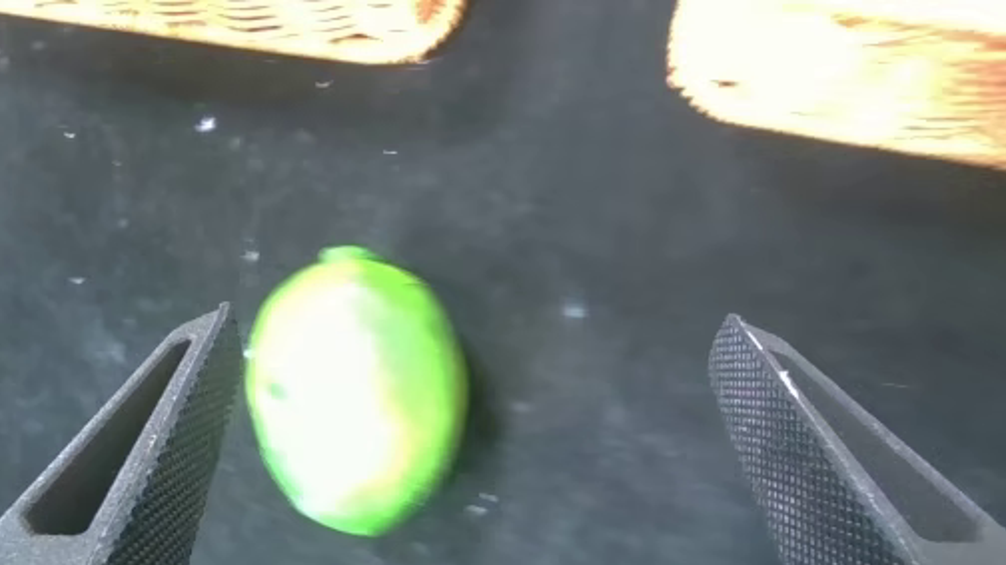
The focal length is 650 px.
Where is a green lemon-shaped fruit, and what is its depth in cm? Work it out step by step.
Pixel: (354, 372)
Opposite edges: (279, 288), (433, 490)
Apparent size = sqrt((433 - 279)^2 + (490 - 288)^2) = 254 px
Actual size: about 7.2 cm
Distance = focal length * actual size / apparent size = 650 * 7.2 / 254 = 18.4 cm
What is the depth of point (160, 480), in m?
0.089
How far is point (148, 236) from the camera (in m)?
0.254
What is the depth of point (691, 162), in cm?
21.2
